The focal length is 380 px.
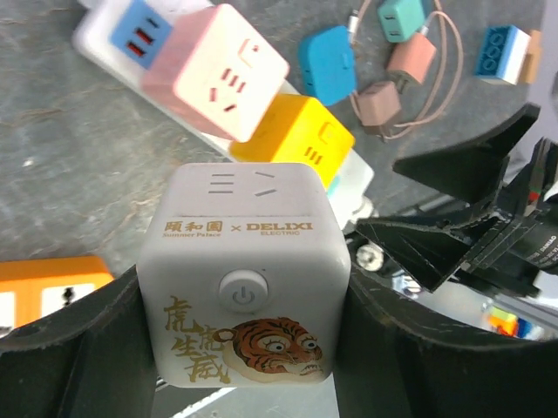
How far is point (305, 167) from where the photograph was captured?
14.2 centimetres

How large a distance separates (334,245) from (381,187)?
39.9 cm

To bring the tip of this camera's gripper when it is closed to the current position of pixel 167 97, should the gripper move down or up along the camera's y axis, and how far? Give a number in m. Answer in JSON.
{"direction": "up", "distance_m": 0.085}

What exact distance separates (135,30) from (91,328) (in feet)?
0.70

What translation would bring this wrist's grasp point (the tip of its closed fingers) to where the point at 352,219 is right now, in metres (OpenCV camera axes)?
(0.097, -0.007, 0.291)

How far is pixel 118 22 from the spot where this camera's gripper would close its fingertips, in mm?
175

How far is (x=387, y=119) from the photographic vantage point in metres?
0.41

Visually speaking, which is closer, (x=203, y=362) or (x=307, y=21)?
(x=203, y=362)

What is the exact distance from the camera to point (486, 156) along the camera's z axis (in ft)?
1.08

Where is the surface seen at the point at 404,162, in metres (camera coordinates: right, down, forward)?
(0.120, -0.045, 0.373)

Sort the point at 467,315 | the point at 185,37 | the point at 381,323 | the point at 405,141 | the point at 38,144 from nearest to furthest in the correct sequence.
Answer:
the point at 381,323 → the point at 185,37 → the point at 38,144 → the point at 405,141 → the point at 467,315

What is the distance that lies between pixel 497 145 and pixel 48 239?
357 millimetres

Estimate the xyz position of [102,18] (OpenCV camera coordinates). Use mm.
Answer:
(-106, -114, 217)

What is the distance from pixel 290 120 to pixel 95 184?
15.1cm

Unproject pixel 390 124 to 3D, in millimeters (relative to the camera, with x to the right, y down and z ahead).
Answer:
(117, -90, 411)

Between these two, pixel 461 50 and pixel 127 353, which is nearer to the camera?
pixel 127 353

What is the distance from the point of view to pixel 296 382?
118 mm

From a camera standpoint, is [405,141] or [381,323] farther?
[405,141]

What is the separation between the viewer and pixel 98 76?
0.827 ft

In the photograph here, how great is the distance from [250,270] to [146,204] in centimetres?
22.5

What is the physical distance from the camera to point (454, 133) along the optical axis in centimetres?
55.1

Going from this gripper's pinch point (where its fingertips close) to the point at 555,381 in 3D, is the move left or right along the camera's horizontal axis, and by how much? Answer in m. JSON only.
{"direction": "right", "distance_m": 0.045}

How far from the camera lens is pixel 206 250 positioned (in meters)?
0.10

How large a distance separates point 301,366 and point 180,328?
0.04m

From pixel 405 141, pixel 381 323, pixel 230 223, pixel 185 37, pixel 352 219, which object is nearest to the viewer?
pixel 381 323

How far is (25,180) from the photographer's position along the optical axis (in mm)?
242

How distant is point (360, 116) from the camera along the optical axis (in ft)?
1.36
